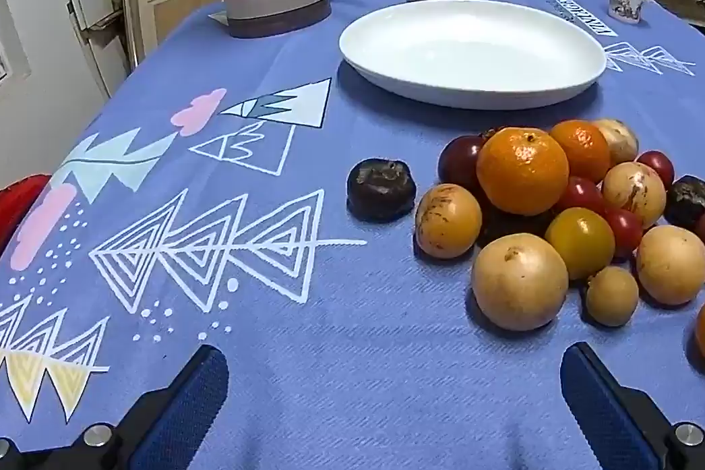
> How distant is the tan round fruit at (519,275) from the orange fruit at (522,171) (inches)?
2.0
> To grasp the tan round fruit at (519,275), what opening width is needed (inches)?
1.7
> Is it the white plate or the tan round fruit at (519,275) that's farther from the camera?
white plate
